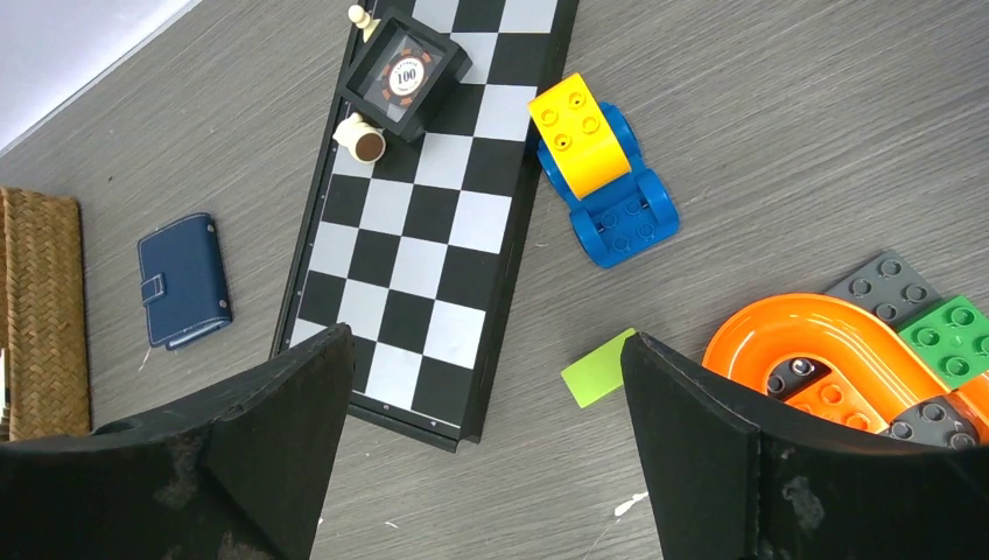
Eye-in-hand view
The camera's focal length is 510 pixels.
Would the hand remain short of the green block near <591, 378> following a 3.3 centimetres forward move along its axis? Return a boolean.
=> True
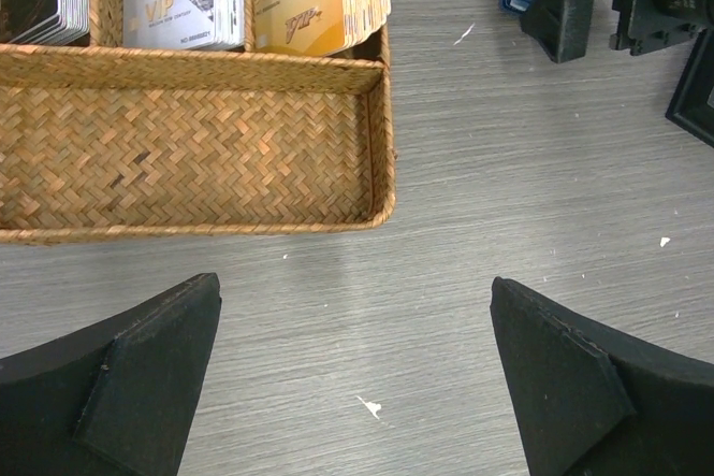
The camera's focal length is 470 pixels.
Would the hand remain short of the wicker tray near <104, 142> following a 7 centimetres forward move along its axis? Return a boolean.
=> True
